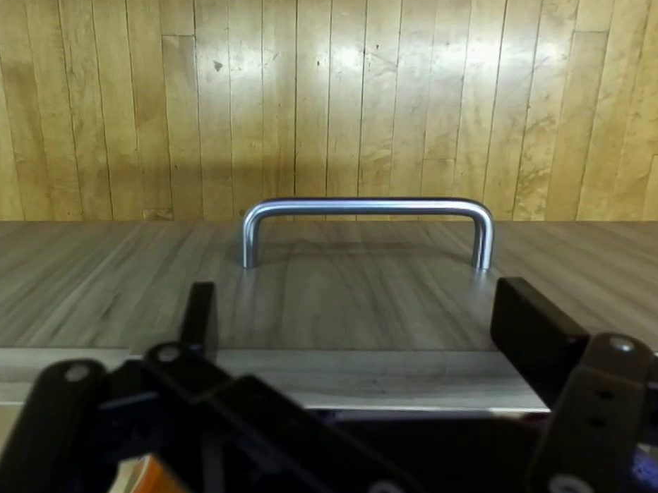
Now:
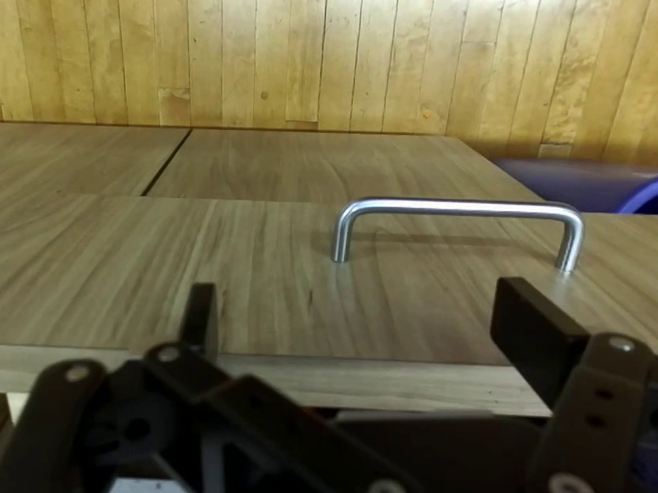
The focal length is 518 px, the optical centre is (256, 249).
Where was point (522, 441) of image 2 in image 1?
on the gripper
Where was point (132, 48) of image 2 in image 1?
[118, 175]
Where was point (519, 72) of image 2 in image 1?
[481, 185]
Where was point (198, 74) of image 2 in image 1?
[179, 195]
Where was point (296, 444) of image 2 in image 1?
on the gripper
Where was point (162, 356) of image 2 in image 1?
on the gripper
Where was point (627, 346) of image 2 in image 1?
on the gripper
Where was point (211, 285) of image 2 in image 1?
on the gripper
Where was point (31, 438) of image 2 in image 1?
on the gripper
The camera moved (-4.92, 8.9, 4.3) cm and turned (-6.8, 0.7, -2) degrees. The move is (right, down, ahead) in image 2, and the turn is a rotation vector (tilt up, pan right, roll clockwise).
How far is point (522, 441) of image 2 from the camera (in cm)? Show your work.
Match in image 1: it moves with the camera, so can't triangulate
Estimated depth ≈ 9.1 cm
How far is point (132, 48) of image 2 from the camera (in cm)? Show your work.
Match in image 1: (118, 175)
Lens distortion: small
Corrected for the turn = (118, 175) rotated by (6.8, -0.7, 2) degrees = (111, 105)
Parallax in y = 105 − 48 = 57 px
Pixels from centre = 105 − 249 = -144 px
Depth = (focal length × move down − pixels from centre × move ahead) ÷ parallax = (518 × 8.9 − (-144) × 4.3) ÷ 57 = (4610.2 − (-619.2)) ÷ 57 = 5229.4 ÷ 57 = 91.7 cm
